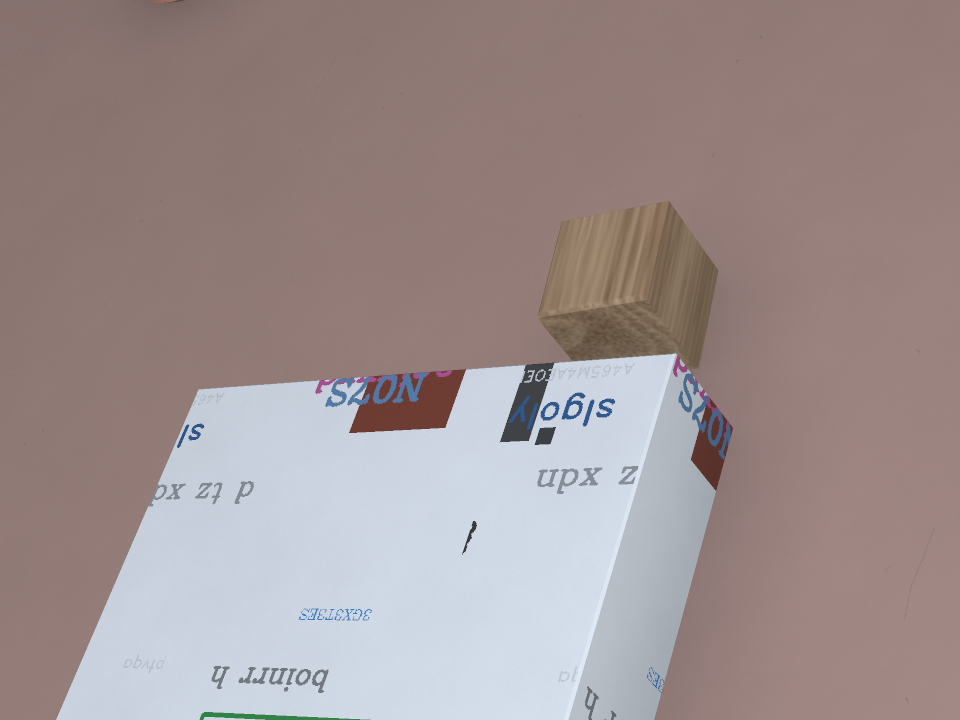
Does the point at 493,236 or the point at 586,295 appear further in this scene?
the point at 493,236

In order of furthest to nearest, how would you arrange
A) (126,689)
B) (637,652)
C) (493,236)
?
(493,236) → (126,689) → (637,652)

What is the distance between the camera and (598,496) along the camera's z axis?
55.3cm

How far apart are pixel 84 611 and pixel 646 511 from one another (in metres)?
0.236

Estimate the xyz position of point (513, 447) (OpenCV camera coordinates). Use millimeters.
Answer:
(9, 25, 581)

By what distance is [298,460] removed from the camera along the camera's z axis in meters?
0.626

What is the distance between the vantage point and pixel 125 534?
28.03 inches

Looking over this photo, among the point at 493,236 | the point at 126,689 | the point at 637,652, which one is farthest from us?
the point at 493,236

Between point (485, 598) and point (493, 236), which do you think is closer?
point (485, 598)

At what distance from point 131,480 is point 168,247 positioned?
11.5 centimetres

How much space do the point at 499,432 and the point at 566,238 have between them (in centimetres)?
7.2

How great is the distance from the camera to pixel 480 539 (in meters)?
0.566

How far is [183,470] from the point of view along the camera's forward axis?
0.652 m

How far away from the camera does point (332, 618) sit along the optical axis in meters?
0.578

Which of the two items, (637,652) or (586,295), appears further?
(586,295)

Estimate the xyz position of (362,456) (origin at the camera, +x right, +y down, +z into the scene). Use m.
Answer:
(-0.035, 0.029, 0.612)

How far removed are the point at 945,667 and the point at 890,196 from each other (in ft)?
0.539

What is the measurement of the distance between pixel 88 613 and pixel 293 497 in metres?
0.120

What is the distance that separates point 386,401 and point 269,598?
0.229ft

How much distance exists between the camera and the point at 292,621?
0.585 metres

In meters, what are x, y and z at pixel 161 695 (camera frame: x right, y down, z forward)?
(-0.092, 0.097, 0.595)

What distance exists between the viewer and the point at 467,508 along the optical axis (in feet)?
1.889

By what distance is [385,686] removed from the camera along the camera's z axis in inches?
21.74
